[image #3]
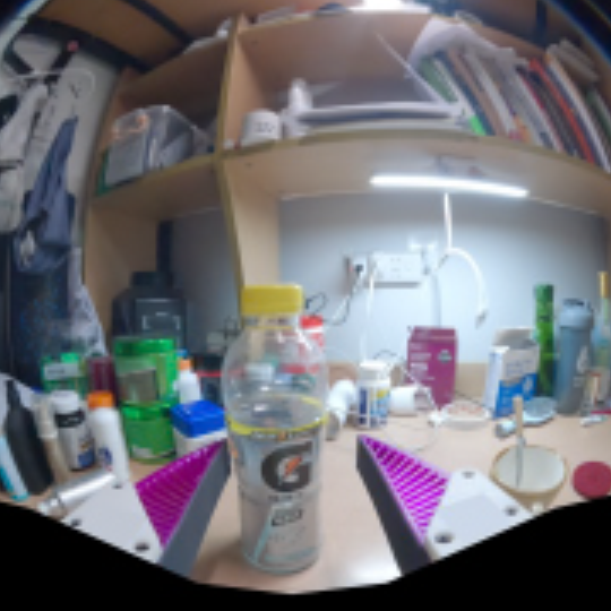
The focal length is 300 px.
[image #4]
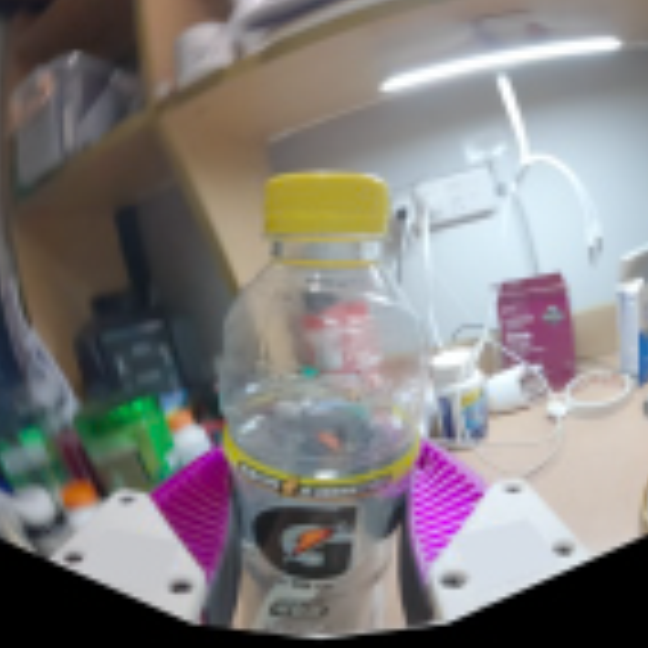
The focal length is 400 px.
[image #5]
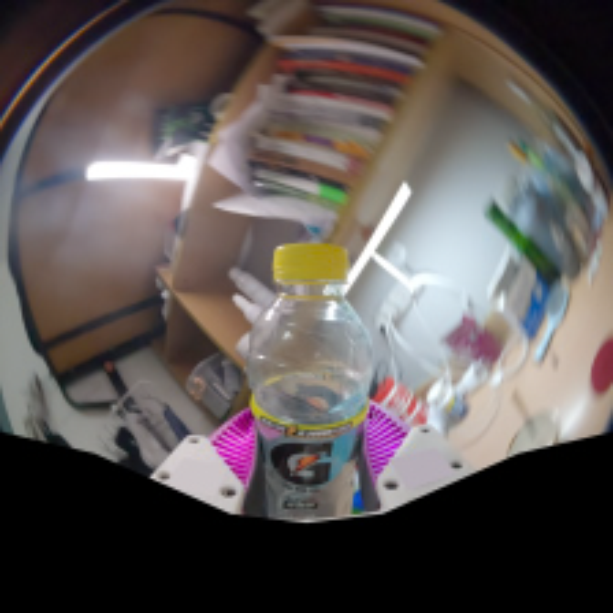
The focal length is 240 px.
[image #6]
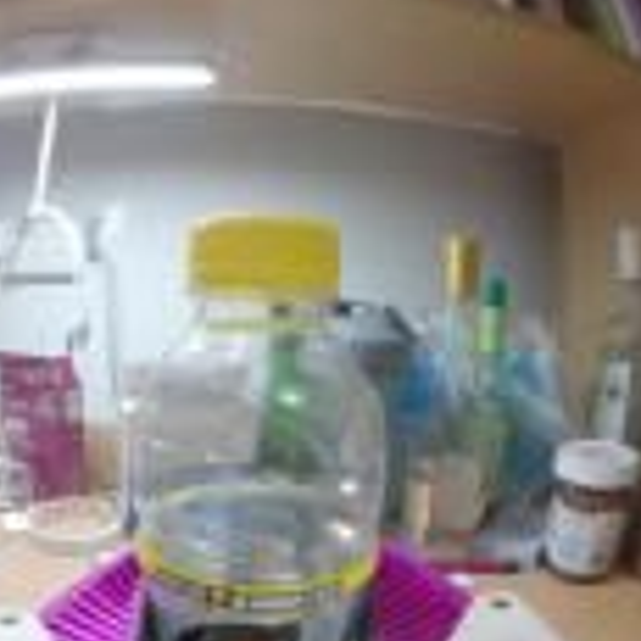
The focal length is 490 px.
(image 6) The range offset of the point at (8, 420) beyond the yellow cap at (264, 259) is 35 cm.
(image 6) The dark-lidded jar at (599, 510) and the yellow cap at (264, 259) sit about 39 cm from each other.
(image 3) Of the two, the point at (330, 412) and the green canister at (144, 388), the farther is the point at (330, 412).
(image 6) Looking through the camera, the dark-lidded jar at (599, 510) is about 34 cm away.
